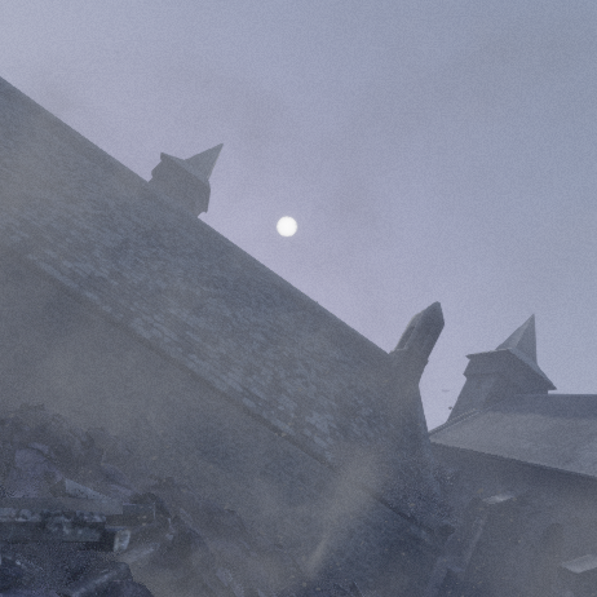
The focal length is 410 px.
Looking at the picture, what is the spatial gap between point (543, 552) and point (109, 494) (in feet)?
50.2

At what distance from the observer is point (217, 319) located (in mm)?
14790

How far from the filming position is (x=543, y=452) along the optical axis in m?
16.9

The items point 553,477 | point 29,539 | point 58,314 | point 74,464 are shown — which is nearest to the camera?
point 29,539

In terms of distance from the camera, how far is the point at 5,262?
466 inches

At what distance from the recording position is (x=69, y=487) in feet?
18.0

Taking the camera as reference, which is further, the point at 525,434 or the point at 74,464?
the point at 525,434

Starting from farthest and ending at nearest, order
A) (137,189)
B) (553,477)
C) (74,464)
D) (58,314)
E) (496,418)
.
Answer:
(496,418) → (137,189) → (553,477) → (58,314) → (74,464)

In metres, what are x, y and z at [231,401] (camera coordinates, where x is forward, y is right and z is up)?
(12.31, -1.91, -3.03)

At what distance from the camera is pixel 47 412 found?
7960 mm

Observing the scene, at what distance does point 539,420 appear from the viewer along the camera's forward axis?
2064cm

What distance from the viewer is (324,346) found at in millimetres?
17722

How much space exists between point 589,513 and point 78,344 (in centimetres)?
1699

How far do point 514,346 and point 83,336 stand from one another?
27.0m

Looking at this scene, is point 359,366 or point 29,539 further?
point 359,366

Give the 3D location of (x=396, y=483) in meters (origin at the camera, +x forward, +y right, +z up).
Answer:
(13.59, 3.28, -6.17)

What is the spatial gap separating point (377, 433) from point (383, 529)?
328cm

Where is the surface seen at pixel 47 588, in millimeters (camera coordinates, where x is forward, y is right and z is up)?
(4097, -2374, -2763)

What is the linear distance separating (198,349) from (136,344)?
180 cm

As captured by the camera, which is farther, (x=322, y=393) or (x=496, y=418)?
(x=496, y=418)

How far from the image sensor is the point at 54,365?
11.6m

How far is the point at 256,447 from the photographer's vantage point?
1234 cm

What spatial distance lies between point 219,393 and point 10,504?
7711mm
